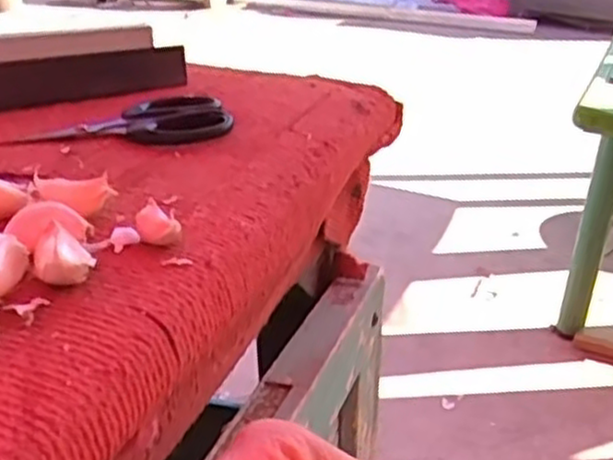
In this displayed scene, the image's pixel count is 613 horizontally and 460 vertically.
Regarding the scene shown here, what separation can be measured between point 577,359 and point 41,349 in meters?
1.41

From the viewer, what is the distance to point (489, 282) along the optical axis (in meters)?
1.78

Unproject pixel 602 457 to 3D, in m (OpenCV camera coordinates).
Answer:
(0.519, 0.397, 1.212)

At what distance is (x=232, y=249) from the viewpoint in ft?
0.98

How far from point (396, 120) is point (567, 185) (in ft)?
6.65

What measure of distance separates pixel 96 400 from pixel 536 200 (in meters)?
2.23

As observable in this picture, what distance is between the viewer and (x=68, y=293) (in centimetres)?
25.8

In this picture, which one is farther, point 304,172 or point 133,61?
point 133,61

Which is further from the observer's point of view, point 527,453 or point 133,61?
point 527,453

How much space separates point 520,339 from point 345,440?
112.8 cm

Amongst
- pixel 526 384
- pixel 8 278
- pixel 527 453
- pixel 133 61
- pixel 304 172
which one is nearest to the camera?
pixel 8 278

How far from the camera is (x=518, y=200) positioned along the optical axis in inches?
90.34

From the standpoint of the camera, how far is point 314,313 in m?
0.47

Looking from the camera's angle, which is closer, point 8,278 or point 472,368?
point 8,278

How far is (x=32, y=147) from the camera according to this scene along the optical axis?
0.39m

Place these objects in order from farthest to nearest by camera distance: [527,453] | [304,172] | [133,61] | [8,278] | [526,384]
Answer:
[526,384]
[527,453]
[133,61]
[304,172]
[8,278]

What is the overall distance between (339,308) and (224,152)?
0.465ft

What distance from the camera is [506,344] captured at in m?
1.52

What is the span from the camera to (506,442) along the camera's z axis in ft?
4.19

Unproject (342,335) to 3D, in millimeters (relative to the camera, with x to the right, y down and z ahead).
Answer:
(22, 65, 444)

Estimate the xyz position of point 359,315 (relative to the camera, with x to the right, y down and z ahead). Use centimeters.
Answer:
(3.5, 5.6, 47.2)

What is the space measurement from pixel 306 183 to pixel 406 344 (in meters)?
1.25

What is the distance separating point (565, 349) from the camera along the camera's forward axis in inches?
58.74
